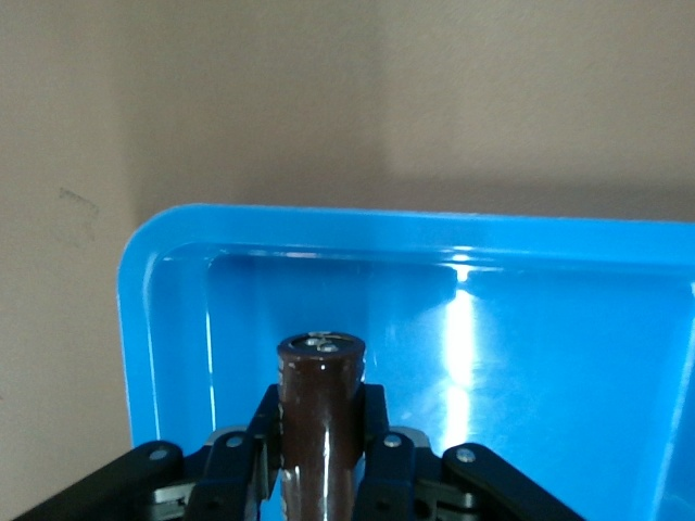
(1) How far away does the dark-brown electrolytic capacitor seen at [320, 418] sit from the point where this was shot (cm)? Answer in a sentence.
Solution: Along the camera's viewing axis, the dark-brown electrolytic capacitor seen at [320, 418] is 12.9cm out.
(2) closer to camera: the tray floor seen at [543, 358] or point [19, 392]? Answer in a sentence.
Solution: Of point [19, 392] and the tray floor seen at [543, 358], the one nearer the lens is the tray floor seen at [543, 358].
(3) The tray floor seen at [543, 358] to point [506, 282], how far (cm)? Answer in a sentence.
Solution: The 3D distance between the tray floor seen at [543, 358] and point [506, 282] comes to 3.9cm.
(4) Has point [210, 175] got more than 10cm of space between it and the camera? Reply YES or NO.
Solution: YES
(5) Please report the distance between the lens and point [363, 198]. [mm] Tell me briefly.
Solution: The camera sees point [363, 198] at a depth of 178mm.
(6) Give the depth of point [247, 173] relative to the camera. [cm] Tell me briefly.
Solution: The camera is separated from point [247, 173] by 18.0cm.
